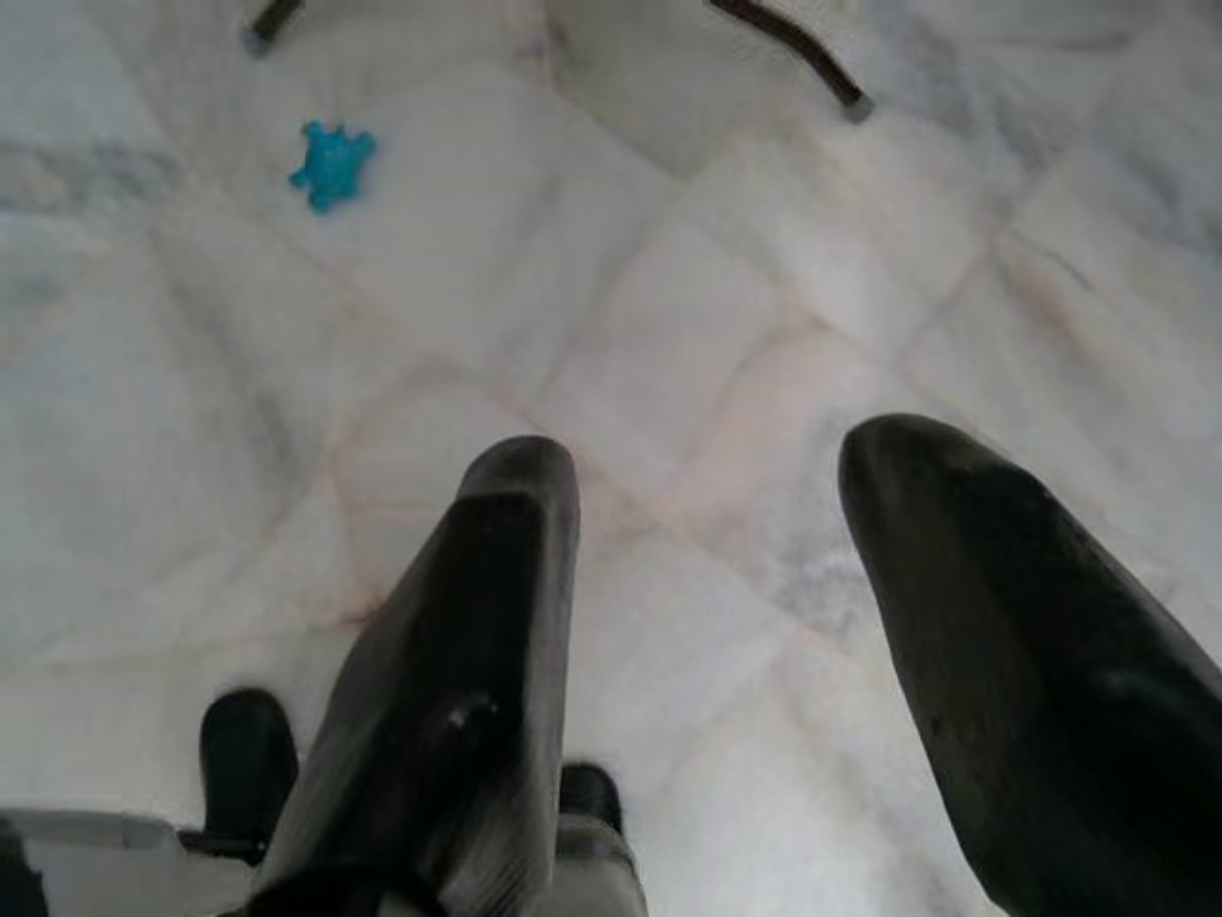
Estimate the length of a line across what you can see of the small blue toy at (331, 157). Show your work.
Actual size: about 9.1 cm
Edge pixels: (315, 210), (343, 124)
Size in the image = sqrt((343 - 315)^2 + (210 - 124)^2) = 90 px
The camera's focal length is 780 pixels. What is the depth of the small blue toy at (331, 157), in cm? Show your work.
Distance = focal length * actual size / size in the image = 780 * 9.1 / 90 = 78.9 cm
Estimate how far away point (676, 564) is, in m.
0.687
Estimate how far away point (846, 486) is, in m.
0.103
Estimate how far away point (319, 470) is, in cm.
67.9
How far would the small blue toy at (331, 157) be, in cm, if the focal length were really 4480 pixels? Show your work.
Distance = focal length * actual size / size in the image = 4480 * 9.1 / 90 = 453.0 cm
